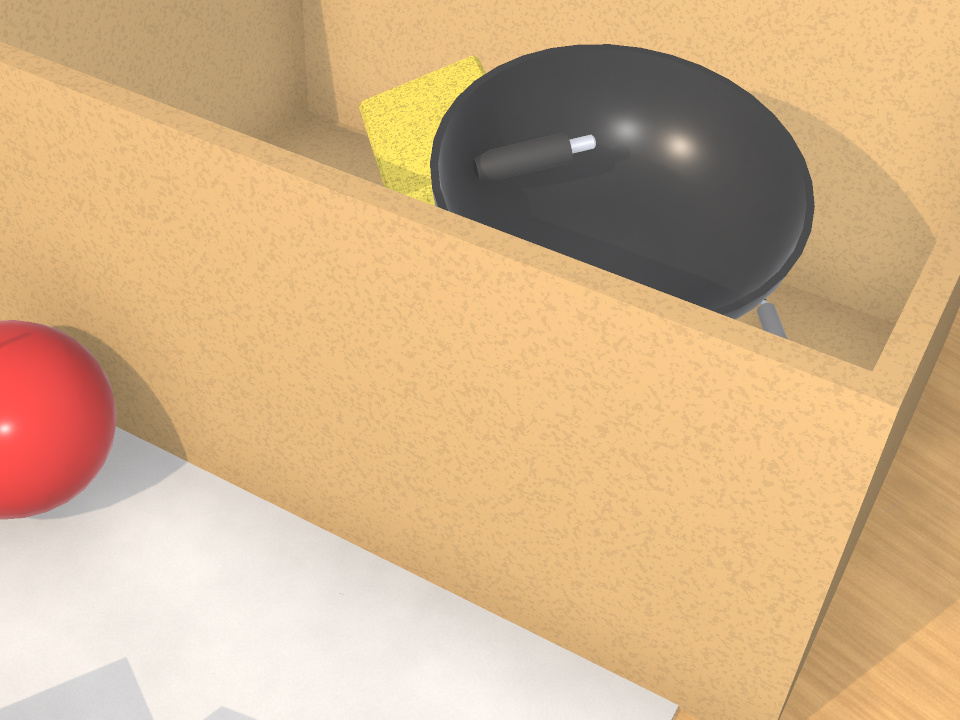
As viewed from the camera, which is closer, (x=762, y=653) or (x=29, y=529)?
(x=762, y=653)

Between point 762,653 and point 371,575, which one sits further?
point 371,575

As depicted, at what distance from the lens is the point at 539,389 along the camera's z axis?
385mm

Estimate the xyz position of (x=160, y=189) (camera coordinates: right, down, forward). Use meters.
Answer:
(-0.108, -0.057, 0.421)

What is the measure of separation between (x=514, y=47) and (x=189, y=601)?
317mm

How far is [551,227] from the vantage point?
492 millimetres

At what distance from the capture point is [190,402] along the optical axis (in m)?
0.491

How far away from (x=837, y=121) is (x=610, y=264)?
0.150 m

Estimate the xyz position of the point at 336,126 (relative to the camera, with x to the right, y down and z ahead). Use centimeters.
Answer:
(-8.2, -13.3, 71.0)

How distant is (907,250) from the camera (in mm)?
579

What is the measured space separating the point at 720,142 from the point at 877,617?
195 mm

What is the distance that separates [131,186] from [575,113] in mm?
181

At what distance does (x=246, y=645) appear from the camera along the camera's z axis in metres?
0.455

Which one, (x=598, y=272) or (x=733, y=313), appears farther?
(x=733, y=313)

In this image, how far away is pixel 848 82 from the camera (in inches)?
21.47

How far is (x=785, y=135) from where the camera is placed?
0.471m

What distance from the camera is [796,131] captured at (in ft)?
1.876

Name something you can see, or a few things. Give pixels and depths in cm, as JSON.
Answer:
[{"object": "bowl", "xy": [649, 177], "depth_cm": 50.7}]
